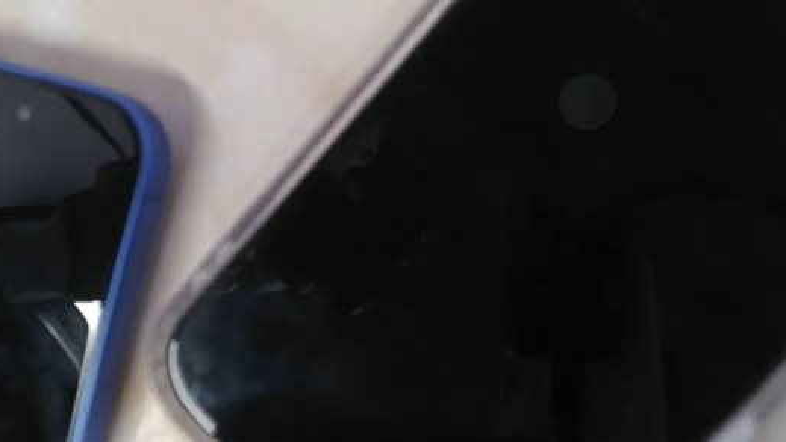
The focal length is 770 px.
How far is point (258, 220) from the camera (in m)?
0.124
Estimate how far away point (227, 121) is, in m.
0.129
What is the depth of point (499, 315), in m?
0.109
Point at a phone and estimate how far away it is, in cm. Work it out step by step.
Location: (520, 277)
Edges: (356, 95), (709, 434)
Size in pixels = sqrt((709 - 356)^2 + (434 - 95)^2) = 489 px
True size: about 7.3 cm
Distance = focal length * true size / size in pixels = 770 * 7.3 / 489 = 11.5 cm
